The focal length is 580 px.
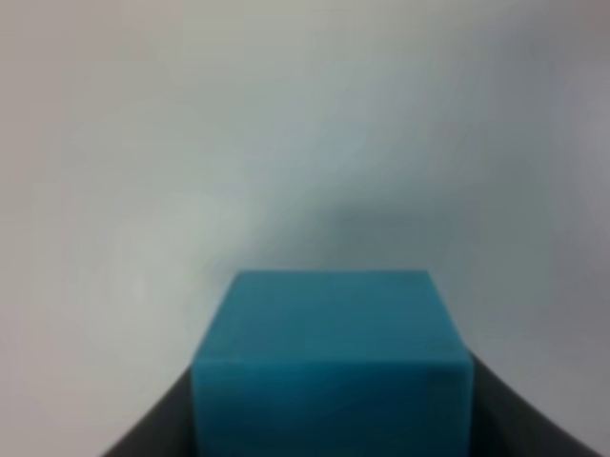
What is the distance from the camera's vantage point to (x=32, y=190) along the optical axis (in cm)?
16.4

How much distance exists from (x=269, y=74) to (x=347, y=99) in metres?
0.023

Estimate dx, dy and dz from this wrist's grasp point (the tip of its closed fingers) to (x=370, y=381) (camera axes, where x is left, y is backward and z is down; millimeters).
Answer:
(-8, 21, -4)

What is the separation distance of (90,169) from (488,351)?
126mm

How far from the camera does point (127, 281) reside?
0.168 meters

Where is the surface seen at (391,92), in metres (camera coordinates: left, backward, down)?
(-0.023, -0.161, -0.038)

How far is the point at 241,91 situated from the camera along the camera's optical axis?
0.161 meters

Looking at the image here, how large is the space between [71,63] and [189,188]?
1.79 inches

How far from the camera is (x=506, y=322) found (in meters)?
0.170

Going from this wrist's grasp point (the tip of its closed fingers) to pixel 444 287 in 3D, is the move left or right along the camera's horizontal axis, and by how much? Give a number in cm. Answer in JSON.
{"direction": "right", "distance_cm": 3.8}

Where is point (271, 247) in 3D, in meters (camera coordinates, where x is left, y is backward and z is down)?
(0.010, -0.167, 0.005)

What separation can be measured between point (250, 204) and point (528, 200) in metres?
0.079

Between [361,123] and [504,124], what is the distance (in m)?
0.040

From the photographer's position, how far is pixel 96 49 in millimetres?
158

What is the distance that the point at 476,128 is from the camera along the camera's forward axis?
162 millimetres

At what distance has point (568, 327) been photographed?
171 millimetres

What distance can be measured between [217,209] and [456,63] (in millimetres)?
78

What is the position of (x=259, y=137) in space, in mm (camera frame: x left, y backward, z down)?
(13, -162, -26)

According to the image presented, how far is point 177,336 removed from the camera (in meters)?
0.170

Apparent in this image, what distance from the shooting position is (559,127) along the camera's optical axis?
6.39 inches

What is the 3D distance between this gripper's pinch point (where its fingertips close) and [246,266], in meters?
0.055

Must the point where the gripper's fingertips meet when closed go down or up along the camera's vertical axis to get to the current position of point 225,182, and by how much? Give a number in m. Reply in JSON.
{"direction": "up", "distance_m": 0.043}
